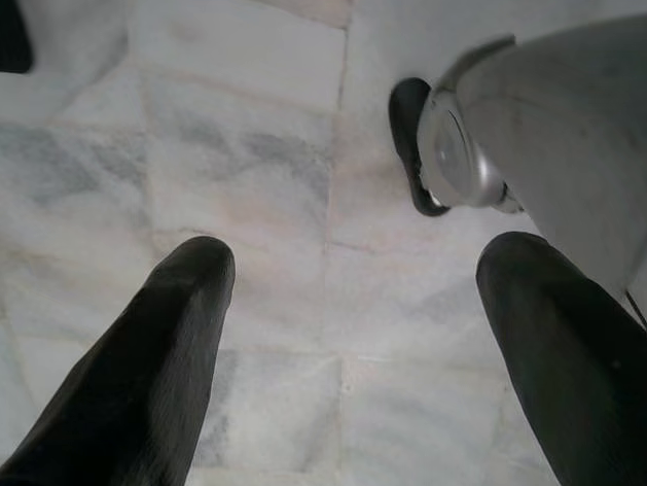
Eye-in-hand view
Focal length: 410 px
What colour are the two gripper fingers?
Black or very dark grey
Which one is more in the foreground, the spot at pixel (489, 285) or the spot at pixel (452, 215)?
I'd say the spot at pixel (489, 285).
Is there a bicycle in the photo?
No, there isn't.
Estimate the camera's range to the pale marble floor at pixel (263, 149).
It's 57.8 cm away.
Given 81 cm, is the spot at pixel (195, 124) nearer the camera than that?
Yes.
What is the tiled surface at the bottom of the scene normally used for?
It is a floor, used for walking and standing on.
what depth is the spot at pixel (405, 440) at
68.7 cm or so.
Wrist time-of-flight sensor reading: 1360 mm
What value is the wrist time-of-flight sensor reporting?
1360 mm
